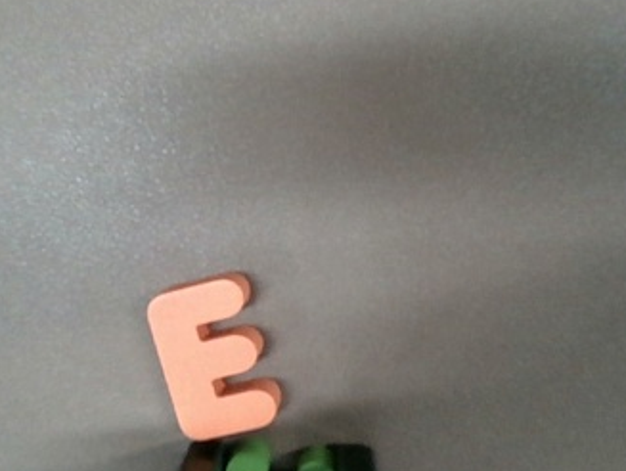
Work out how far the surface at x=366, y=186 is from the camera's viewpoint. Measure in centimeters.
14.8

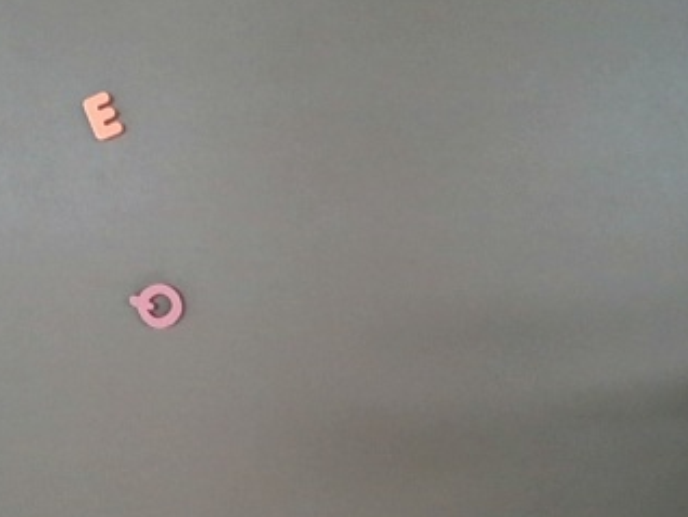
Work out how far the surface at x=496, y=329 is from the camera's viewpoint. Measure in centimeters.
63.4

